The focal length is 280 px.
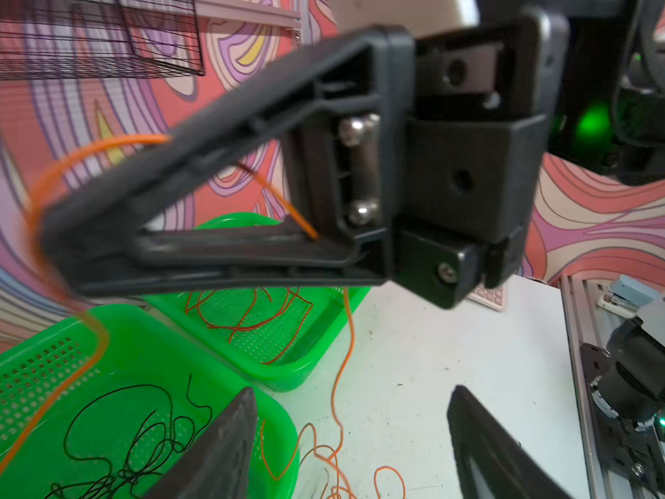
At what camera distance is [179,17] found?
0.489 m

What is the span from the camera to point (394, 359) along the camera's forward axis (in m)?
0.456

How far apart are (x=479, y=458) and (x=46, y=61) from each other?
58.6cm

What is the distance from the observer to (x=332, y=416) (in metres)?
0.391

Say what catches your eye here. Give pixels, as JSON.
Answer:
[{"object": "red cable", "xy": [245, 329]}]

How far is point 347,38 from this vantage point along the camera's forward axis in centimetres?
6.3

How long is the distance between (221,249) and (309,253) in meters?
0.024

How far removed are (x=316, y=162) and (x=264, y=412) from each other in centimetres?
29.4

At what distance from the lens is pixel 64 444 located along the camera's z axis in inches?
14.54

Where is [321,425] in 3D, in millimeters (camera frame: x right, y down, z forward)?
(-14, 222, 382)

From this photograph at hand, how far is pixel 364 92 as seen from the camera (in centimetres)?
6.7

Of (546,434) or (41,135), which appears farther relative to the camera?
(41,135)

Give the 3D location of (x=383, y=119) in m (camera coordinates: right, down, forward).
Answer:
(0.013, -0.031, 0.069)

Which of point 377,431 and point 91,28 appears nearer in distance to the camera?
point 377,431

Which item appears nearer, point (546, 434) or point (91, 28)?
point (546, 434)

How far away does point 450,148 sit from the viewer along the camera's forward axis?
0.224ft

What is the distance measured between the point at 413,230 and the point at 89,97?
55.4 cm

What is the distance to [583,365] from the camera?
1.403 ft
